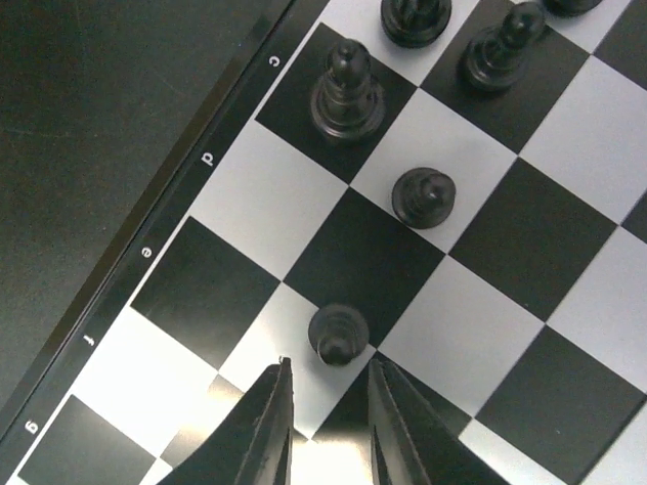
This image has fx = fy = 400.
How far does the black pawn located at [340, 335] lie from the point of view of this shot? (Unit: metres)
0.090 m
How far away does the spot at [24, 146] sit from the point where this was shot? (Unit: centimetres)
13.0 cm
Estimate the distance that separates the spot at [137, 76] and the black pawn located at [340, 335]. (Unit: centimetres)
10.4 cm
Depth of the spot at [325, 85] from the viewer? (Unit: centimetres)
8.8 cm
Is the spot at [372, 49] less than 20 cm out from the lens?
yes
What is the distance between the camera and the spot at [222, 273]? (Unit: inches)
4.3 in
